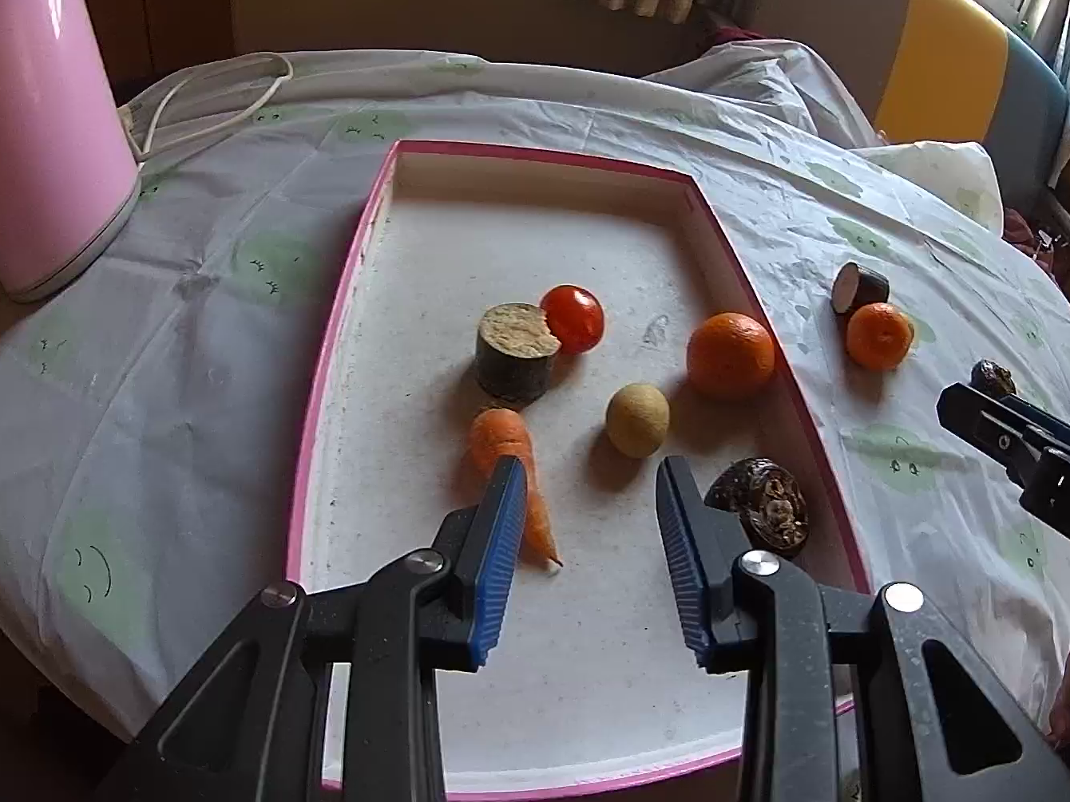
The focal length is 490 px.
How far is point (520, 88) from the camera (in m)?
0.38
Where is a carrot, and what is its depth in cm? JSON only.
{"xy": [497, 435], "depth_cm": 16.4}
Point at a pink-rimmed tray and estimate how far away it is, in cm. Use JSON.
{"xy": [590, 697], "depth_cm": 12.8}
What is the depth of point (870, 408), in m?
0.24
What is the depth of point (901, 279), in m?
0.34
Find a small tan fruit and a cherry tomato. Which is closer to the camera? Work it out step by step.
Small tan fruit: at (639, 416), depth ≈ 18.0 cm
Cherry tomato: at (576, 319), depth ≈ 20.5 cm
Compare the depths: 18.0 < 20.5
Closer to the camera: small tan fruit
